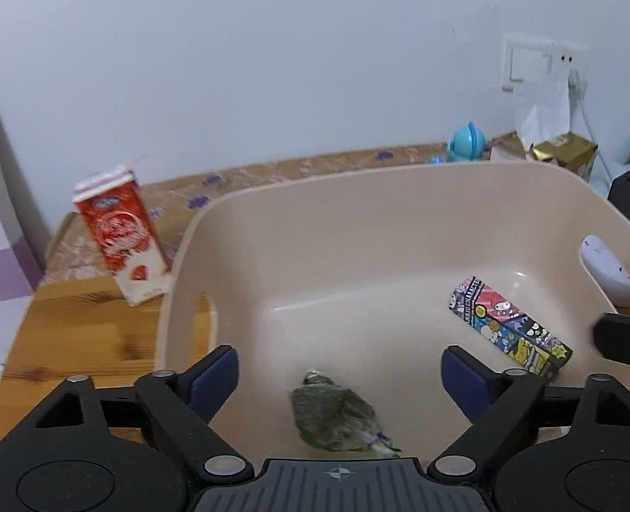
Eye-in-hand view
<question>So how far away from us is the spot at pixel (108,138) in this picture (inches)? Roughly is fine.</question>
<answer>20 in</answer>
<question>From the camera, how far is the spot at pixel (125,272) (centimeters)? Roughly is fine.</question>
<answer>34 cm</answer>
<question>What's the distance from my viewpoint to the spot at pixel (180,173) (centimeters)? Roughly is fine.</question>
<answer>55 cm</answer>
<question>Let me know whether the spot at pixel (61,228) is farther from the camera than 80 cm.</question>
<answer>no</answer>
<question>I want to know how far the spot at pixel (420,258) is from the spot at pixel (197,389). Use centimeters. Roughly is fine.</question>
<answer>25 cm</answer>
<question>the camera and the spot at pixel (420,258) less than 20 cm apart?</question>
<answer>no</answer>
